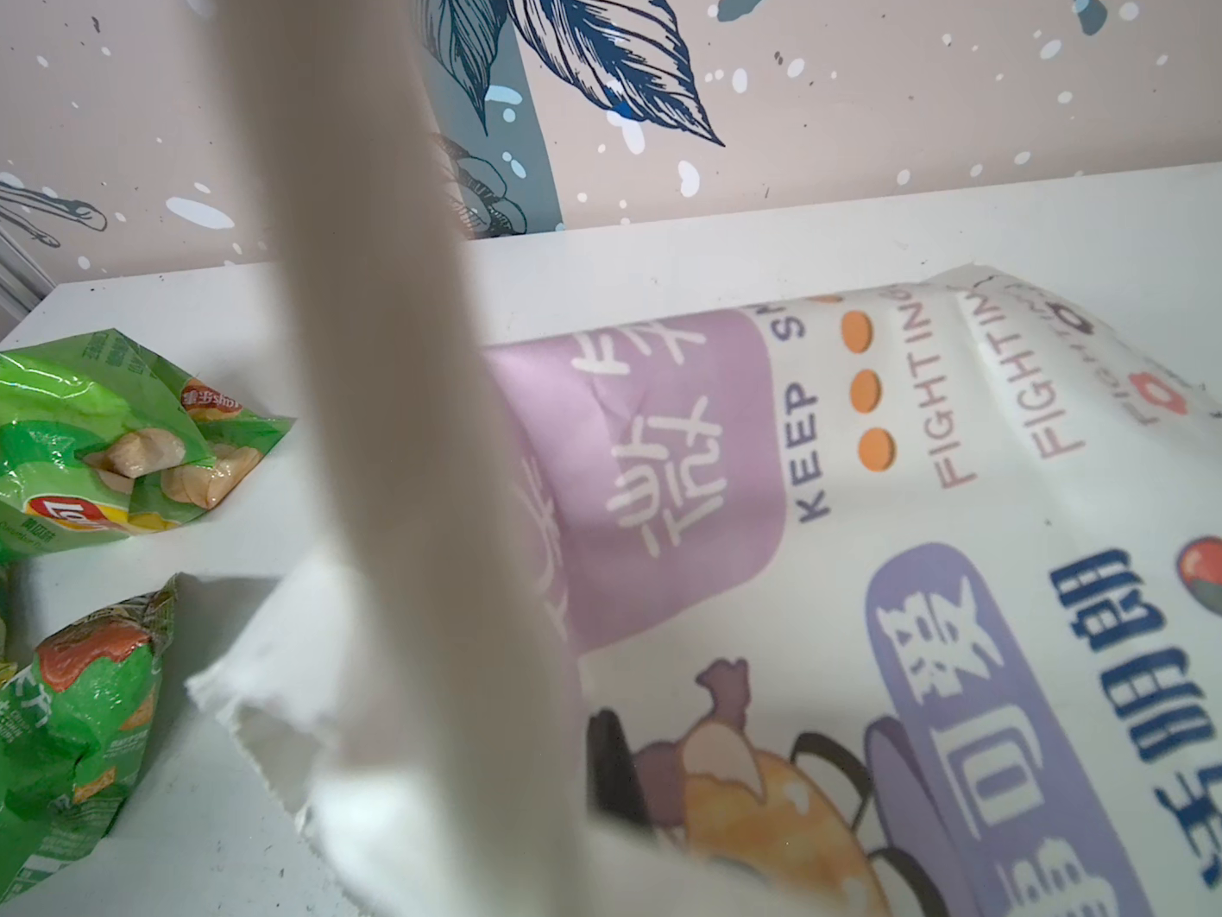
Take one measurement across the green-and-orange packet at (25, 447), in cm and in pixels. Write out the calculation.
True size ≈ 11.4 cm
Edges: (6, 351), (46, 552)
Apparent size = √((46 − 6)² + (552 − 351)²) = 205 px
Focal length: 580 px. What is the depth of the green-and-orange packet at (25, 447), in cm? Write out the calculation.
Distance = focal length × true size ÷ apparent size = 580 × 11.4 ÷ 205 = 32.3 cm
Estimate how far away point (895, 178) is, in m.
0.45
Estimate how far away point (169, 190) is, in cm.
56.2
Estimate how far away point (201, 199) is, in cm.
56.3
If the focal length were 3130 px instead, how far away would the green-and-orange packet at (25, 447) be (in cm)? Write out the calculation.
Distance = focal length × true size ÷ apparent size = 3130 × 11.4 ÷ 205 = 174.1 cm
